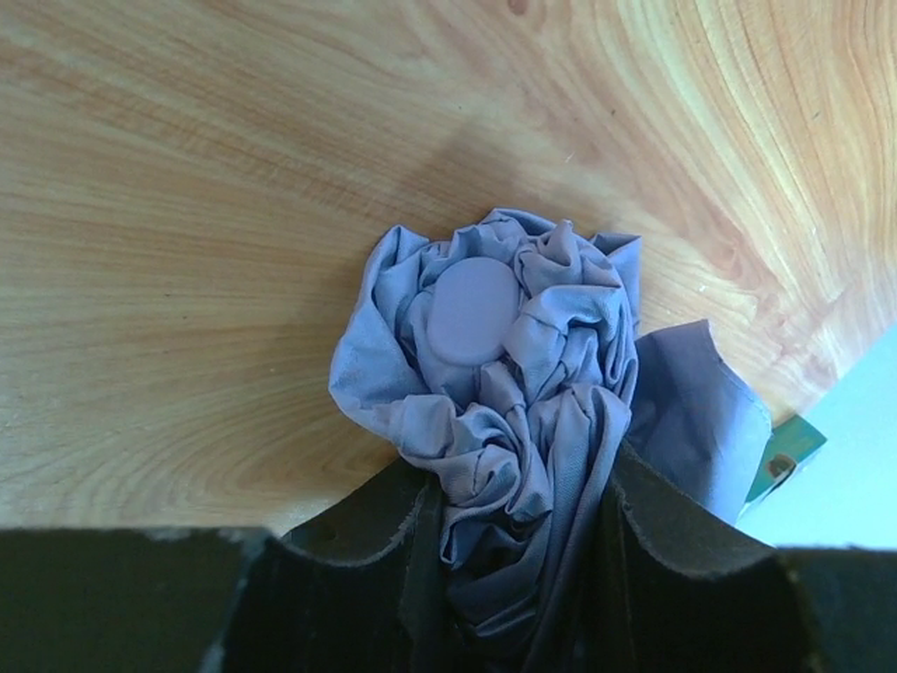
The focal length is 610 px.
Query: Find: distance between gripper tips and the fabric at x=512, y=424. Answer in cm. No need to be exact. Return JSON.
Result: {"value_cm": 5}
